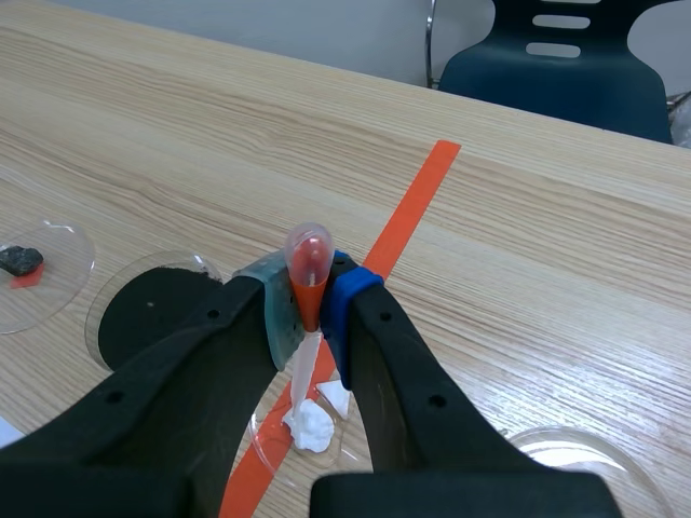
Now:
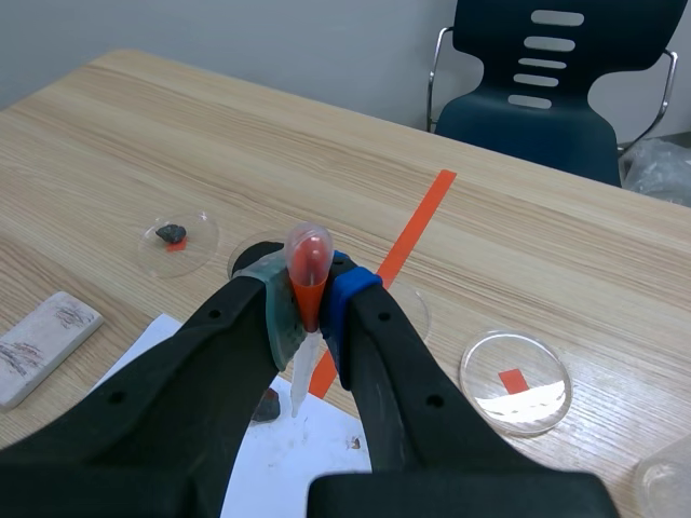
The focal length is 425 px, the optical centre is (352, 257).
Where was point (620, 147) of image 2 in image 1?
[669, 101]
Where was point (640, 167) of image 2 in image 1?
[684, 126]
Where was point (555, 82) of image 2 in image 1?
[586, 23]
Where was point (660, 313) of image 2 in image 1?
out of view
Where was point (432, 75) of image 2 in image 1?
[430, 20]
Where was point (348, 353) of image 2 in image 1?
on the gripper
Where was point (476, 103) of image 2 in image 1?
[488, 55]
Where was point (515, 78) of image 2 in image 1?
[535, 20]
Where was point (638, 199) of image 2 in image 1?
out of view
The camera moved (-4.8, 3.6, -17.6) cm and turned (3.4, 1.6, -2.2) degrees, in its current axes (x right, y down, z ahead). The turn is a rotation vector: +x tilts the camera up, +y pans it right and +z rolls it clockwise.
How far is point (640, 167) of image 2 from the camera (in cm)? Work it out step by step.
In image 1: (684, 126)
Lens distortion: small
Without the rotation = (684, 126) rotated by (-3.4, -1.6, 2.2) degrees = (665, 168)
Parallax in x = 665 - 640 = 25 px
Pixels from centre = 665 - 352 = 313 px
Depth = (focal length * move right - pixels from centre * move ahead) / parallax = (425 * (-4.8) - 313 * (-17.6)) / 25 = (-2040 - (-5508.8)) / 25 = 3468.8 / 25 = 138.8 cm
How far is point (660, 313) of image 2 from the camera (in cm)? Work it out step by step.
In image 1: out of view, so can't triangulate
Estimated depth ≈ 39.8 cm
